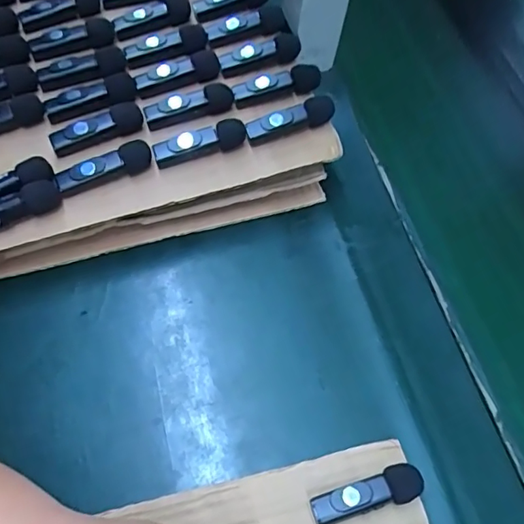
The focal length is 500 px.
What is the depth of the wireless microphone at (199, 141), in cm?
34.4
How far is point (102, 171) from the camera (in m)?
0.326
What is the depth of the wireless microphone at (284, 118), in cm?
35.3
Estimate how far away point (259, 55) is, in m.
0.373
